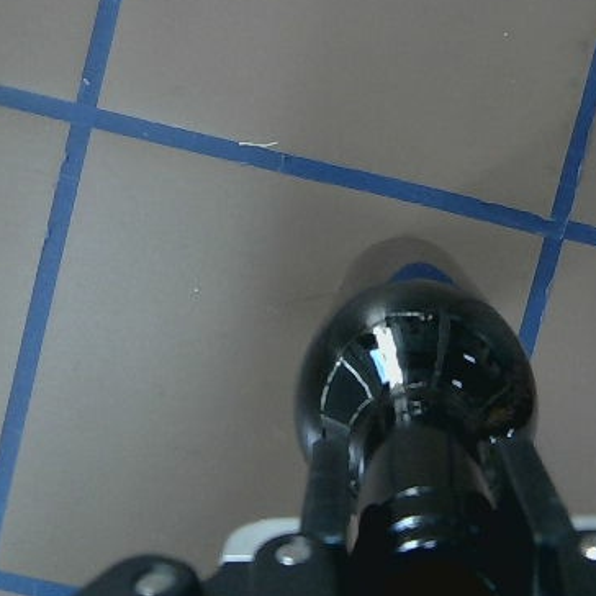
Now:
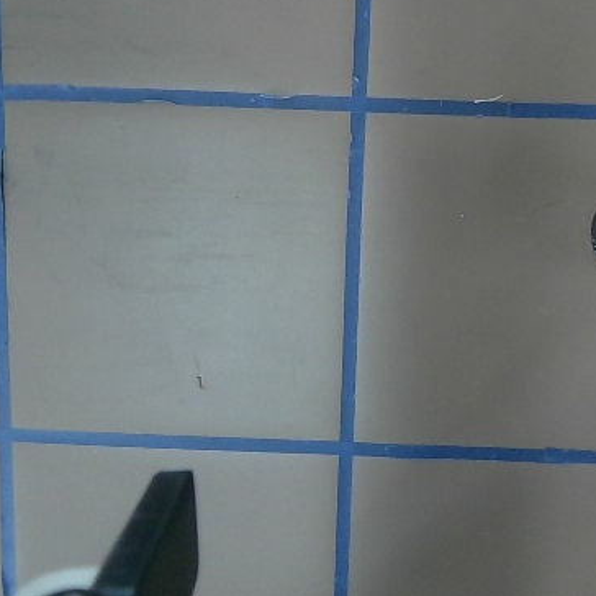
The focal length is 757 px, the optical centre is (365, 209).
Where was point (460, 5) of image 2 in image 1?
[242, 14]
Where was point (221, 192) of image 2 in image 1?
out of view
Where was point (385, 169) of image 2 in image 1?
[103, 208]
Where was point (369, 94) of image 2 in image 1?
[100, 104]
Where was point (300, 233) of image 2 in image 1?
out of view
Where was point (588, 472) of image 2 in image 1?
out of view
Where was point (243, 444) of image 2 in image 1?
out of view
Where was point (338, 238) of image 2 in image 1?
[21, 288]
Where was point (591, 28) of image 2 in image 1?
[406, 81]
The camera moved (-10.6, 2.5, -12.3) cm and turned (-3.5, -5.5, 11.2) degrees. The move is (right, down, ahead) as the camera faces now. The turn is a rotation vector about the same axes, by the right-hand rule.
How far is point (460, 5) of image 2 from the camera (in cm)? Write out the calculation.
Same point in image 1: (242, 14)
Lens distortion: small
Corrected for the turn = (242, 14) rotated by (3.5, 5.5, -11.2) degrees = (274, -12)
Disparity in x = 274 − 460 = -186 px
Pixels from centre = 274 − 365 = -91 px
Depth = (focal length × move right − pixels from centre × move ahead) ÷ disparity = (757 × (-10.6) − (-91) × (-12.3)) ÷ (-186) = (-8024.2 − 1119.3) ÷ (-186) = -9143.5 ÷ (-186) = 49.2 cm
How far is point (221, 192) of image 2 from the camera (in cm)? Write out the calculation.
Same point in image 1: out of view, so can't triangulate
Depth ≈ 50.9 cm
